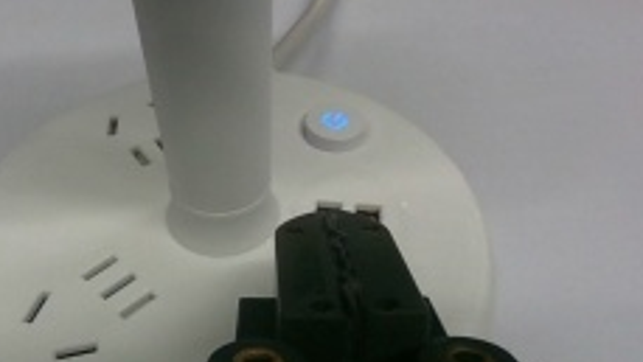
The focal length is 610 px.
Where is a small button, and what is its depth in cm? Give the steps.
Position in the image: (332, 124)
Edge pixels: (304, 129), (366, 129)
Size in pixels = 366 − 304 = 62 px
True size ≈ 1.5 cm
Distance = focal length × true size / size in pixels = 610 × 1.5 / 62 = 14.8 cm
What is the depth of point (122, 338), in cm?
11.1
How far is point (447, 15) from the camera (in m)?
0.244
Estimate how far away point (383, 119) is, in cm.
15.4
